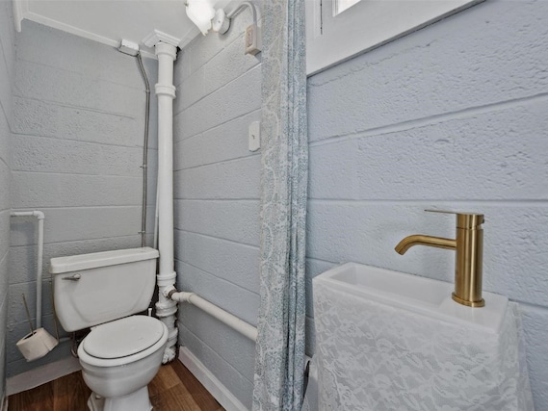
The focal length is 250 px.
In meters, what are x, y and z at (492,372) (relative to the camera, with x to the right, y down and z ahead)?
(0.33, 0.25, 0.38)

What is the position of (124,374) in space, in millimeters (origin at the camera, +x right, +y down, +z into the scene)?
(-627, 713, 1077)

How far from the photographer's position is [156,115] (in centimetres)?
183

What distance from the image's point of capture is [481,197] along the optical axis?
0.55m

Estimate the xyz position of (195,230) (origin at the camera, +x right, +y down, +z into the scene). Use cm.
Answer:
(-47, 15, 153)

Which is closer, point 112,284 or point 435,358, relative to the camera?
point 435,358

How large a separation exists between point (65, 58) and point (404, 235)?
2036mm

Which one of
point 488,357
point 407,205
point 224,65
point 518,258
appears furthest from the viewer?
point 224,65

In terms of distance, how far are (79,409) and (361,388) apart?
1.53 metres

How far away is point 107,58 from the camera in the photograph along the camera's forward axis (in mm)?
1645

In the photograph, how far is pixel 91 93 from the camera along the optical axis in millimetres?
1593

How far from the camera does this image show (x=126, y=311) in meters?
1.51

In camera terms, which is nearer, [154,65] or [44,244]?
[44,244]

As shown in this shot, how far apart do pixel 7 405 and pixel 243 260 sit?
1407mm

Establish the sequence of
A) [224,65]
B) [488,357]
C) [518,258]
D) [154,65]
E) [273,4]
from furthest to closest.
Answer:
[154,65] → [224,65] → [273,4] → [518,258] → [488,357]

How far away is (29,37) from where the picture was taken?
1.42 metres

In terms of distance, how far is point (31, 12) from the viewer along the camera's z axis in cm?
138

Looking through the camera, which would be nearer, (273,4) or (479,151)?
(479,151)

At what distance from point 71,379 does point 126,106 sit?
169cm

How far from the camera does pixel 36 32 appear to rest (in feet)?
4.73

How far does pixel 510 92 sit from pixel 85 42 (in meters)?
2.11

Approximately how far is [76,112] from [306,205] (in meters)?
1.57

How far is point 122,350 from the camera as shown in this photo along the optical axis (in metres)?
1.11
